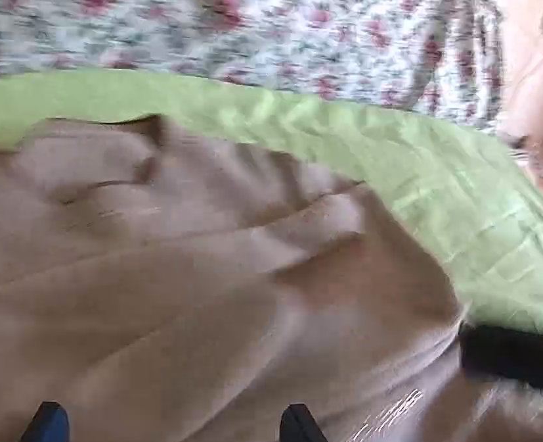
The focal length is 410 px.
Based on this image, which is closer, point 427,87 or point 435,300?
point 435,300

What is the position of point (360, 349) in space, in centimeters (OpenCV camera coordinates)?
(5.2, 6.9, 21.8)

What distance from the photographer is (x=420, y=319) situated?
0.253 metres

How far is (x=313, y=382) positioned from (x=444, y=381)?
0.098 m

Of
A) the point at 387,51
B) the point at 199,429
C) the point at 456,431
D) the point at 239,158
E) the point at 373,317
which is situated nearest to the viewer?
the point at 199,429

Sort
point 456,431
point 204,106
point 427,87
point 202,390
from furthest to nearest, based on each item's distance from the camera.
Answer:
1. point 427,87
2. point 204,106
3. point 456,431
4. point 202,390

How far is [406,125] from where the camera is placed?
58.9cm

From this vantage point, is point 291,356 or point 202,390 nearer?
point 202,390

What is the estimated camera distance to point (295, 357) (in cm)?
20.4

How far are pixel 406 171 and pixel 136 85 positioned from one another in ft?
1.010

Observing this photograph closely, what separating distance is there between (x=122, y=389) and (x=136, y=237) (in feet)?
0.305

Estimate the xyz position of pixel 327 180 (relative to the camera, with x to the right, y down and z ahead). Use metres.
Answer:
(0.051, -0.037, 0.363)

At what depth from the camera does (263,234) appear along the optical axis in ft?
0.930

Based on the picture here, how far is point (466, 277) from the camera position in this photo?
34.1cm

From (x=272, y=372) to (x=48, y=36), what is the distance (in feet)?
1.214

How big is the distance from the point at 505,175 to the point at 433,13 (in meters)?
0.305

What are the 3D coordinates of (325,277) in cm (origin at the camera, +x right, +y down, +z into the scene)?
(3.7, 3.7, 27.3)

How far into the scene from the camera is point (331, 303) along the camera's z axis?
25.6 centimetres

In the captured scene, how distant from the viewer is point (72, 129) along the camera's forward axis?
9.77 inches

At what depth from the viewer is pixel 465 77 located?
29.03 inches

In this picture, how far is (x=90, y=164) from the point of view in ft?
0.797

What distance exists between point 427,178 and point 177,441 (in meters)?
0.425
